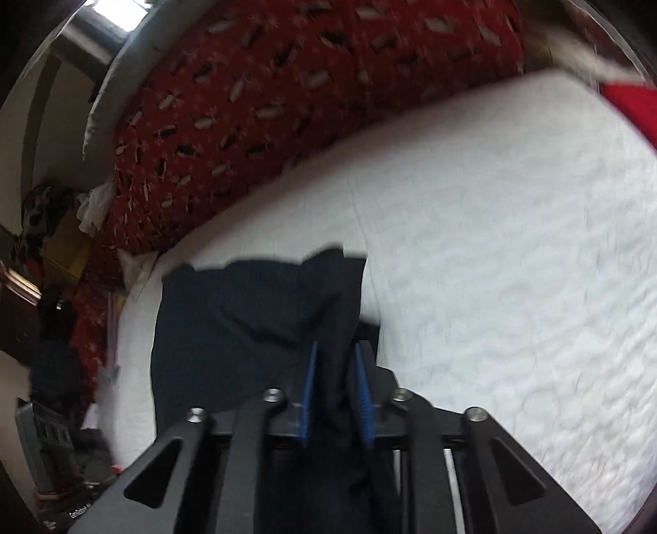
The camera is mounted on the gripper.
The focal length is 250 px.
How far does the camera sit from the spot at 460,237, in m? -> 0.153 meters
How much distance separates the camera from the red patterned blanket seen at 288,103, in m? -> 0.287 meters
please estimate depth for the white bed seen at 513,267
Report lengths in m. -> 0.124 meters
